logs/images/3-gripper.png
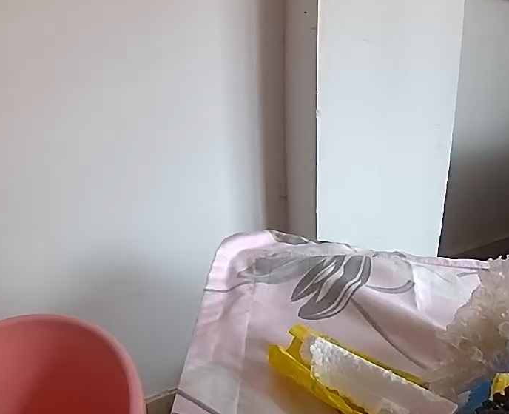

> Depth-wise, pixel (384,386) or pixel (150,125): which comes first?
Pixel (384,386).
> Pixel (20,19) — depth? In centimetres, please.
52.8cm.
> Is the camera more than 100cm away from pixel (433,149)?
No.
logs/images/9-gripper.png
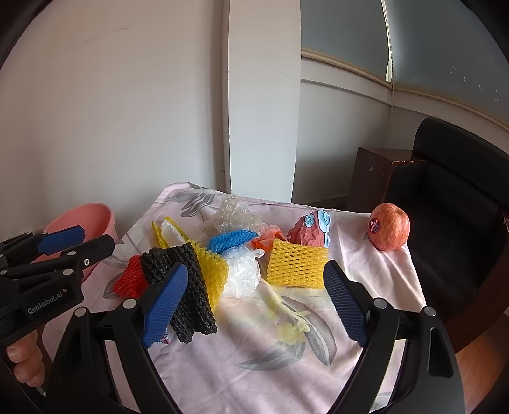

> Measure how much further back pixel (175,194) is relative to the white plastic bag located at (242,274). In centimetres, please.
22.1cm.
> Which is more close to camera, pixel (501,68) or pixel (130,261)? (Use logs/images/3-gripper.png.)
Pixel (130,261).
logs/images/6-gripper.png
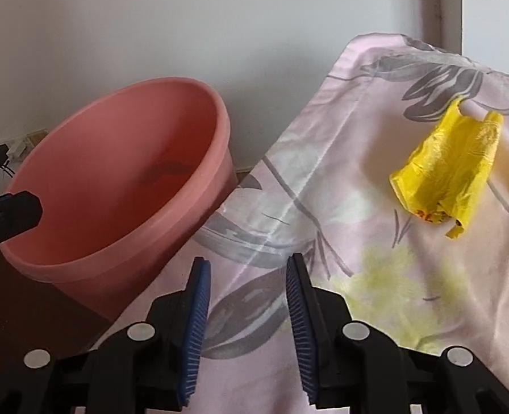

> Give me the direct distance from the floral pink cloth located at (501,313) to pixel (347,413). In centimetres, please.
9.1cm.
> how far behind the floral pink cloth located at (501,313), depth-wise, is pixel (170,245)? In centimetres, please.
7.1cm.
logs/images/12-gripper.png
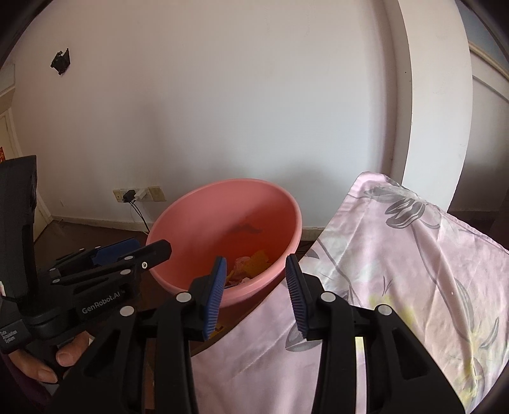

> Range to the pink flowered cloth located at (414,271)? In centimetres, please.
17.6cm.
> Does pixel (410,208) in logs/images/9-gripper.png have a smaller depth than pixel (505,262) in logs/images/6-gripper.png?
No.
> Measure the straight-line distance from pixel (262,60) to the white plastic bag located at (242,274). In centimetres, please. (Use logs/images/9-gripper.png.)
65.4cm.
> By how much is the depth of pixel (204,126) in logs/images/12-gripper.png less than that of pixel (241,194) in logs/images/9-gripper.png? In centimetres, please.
11.8cm.
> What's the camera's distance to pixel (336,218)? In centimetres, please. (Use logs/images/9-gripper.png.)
34.4cm.
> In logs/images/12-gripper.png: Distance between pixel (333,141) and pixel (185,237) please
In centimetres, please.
52.7cm.
